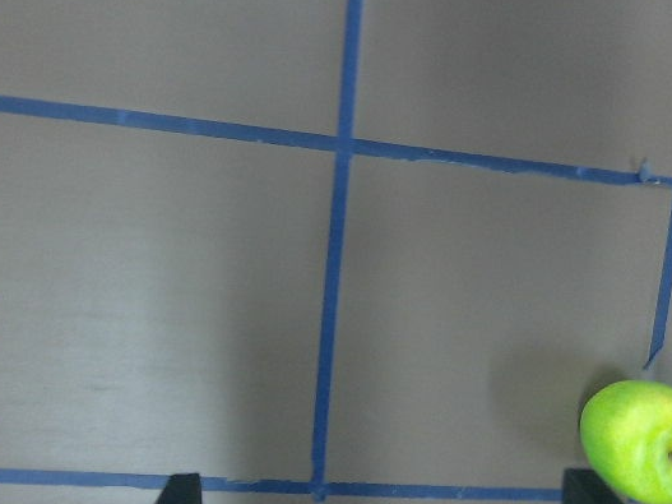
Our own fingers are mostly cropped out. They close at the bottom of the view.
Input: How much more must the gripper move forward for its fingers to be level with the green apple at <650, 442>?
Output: 24.1 cm
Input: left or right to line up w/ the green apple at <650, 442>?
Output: Right
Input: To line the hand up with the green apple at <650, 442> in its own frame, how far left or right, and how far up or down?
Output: 20.6 cm right, then 8.8 cm down
